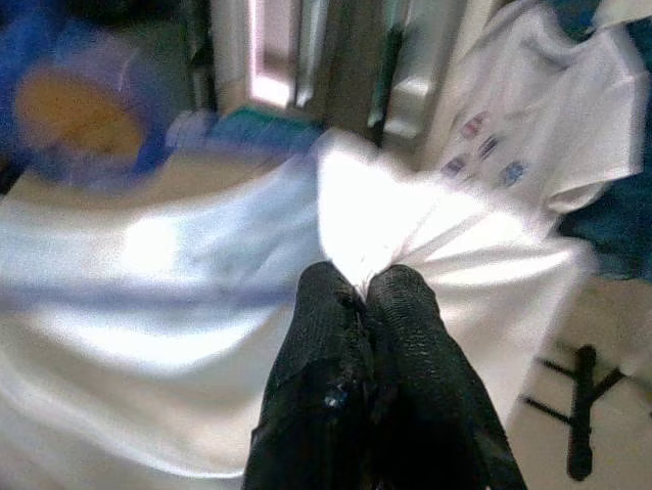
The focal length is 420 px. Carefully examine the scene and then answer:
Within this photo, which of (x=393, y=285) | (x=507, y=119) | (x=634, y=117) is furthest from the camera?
(x=507, y=119)

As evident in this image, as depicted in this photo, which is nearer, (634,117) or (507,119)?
(634,117)

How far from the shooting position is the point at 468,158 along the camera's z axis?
84.4 centimetres

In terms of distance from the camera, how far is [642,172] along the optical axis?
604 millimetres

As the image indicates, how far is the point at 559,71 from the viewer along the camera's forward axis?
64.3 centimetres

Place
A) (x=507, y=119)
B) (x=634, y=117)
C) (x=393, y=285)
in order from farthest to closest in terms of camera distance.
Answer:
(x=507, y=119) → (x=634, y=117) → (x=393, y=285)

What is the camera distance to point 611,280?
0.71 meters

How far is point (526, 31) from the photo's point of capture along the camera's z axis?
69.6 cm

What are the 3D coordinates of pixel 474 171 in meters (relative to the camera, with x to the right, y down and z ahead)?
(0.308, -0.152, 0.833)

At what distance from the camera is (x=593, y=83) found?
0.58 m

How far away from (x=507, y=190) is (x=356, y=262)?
29.73 inches

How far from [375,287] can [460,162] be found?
32.97 inches

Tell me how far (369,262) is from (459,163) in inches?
32.59

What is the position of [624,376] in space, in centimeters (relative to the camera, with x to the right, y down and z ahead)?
(64.9, 28.6, 87.5)

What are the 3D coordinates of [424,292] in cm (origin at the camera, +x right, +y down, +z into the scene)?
(2.0, 1.0, 8.3)

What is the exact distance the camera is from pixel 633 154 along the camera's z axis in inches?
21.68

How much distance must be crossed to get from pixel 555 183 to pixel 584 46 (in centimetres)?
20.5

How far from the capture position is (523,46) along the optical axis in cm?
70.3

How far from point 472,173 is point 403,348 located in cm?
84.3

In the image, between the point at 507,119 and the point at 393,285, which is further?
the point at 507,119

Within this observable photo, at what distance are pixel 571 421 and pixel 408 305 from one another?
111.5 cm

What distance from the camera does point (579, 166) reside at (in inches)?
23.93

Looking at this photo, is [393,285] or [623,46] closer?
[393,285]
